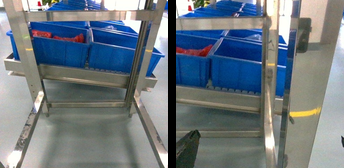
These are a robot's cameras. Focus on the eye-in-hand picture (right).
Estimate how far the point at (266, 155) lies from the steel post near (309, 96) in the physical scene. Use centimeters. 57.6
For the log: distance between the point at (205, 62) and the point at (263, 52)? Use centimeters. 29.5
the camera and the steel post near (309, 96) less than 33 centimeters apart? yes
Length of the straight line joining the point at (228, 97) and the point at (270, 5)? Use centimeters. 47.6
